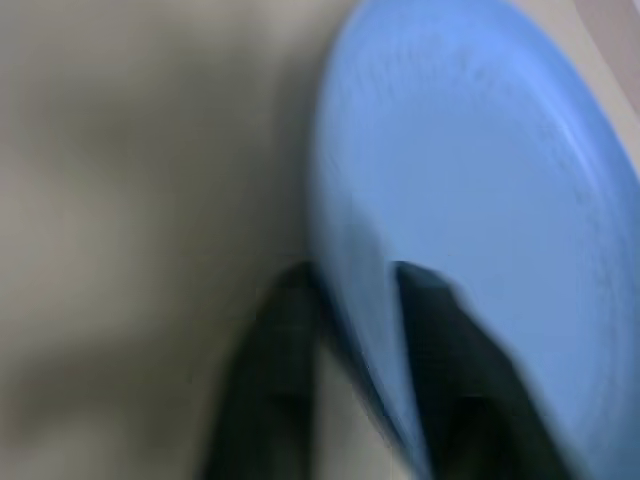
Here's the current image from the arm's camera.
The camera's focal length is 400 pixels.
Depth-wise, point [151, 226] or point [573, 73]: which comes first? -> point [151, 226]
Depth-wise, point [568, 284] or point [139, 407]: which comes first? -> point [139, 407]
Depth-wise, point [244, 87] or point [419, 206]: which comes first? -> point [244, 87]
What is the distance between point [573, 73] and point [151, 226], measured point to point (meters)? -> 0.201
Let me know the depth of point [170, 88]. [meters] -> 0.095
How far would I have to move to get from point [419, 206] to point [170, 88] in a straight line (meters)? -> 0.082
